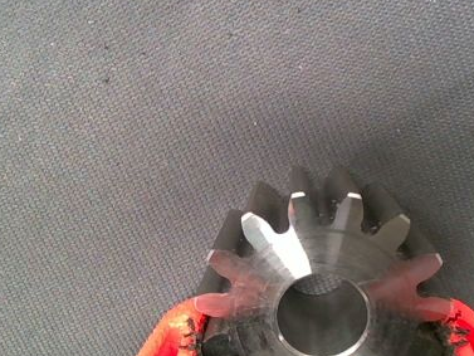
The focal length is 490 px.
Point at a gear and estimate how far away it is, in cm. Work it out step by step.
Pixel: (323, 308)
Edge pixels: (234, 349), (436, 257)
Span in pixels = sqrt((436 - 234)**2 + (349 - 257)**2) = 222 px
Real span ~ 3.7 cm
Distance from the camera = focal length * real span / span in pixels = 490 * 3.7 / 222 = 8.2 cm
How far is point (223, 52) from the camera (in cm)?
9.4
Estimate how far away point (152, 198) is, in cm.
10.0
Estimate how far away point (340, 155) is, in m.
0.10
